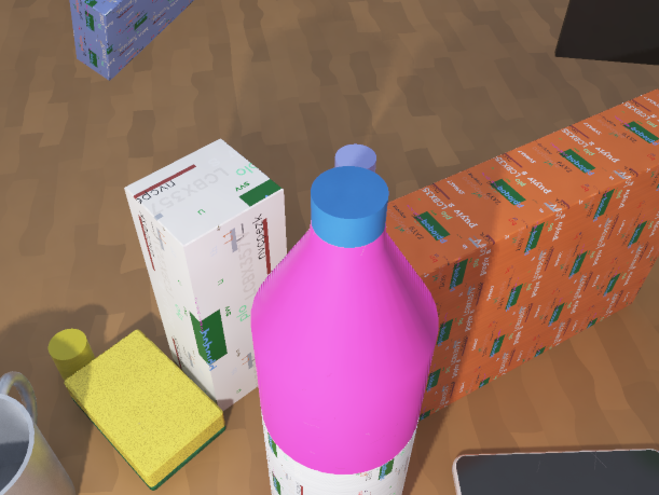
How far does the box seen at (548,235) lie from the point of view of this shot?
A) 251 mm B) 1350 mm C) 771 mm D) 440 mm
D) 440 mm
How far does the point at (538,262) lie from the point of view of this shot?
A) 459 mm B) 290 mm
A) 459 mm
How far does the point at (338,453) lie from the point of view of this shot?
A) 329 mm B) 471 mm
A) 329 mm
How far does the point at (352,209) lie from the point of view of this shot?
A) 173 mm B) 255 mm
B) 255 mm
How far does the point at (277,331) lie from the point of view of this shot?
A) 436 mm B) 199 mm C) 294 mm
C) 294 mm
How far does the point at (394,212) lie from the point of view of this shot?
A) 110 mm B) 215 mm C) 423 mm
C) 423 mm
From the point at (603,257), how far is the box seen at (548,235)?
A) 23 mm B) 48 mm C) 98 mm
C) 98 mm
